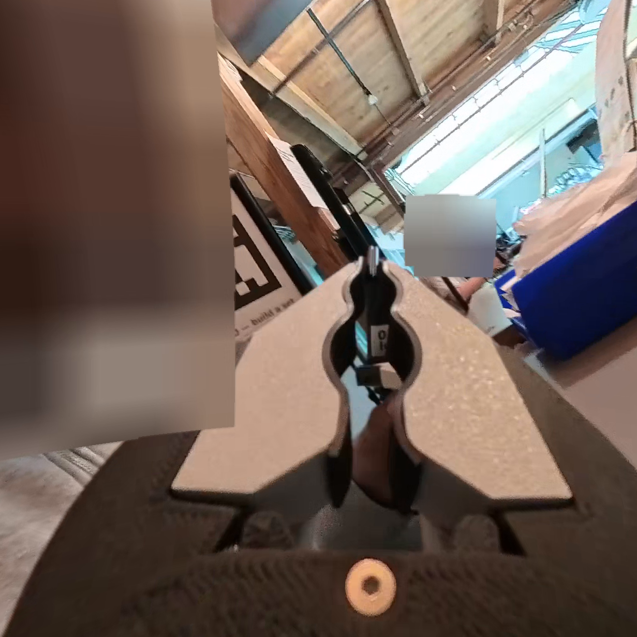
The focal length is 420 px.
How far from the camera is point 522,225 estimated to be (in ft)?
1.684

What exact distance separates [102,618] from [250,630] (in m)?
0.019

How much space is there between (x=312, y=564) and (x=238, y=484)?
0.064ft

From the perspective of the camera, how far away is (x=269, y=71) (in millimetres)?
3491

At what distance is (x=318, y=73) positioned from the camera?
4.206 metres

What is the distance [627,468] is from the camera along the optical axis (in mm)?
63

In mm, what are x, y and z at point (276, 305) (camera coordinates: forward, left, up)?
(724, 63, 27)

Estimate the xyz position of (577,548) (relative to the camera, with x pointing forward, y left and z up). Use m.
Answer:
(0.055, -0.036, -0.032)

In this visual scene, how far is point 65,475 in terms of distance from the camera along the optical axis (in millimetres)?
262

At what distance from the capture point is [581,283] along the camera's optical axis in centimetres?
40.7

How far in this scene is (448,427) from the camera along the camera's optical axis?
0.073 metres

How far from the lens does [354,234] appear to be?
734mm

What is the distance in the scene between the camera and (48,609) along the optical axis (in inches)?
2.29

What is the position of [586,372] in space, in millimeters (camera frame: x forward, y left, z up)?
(369, -257, -51)
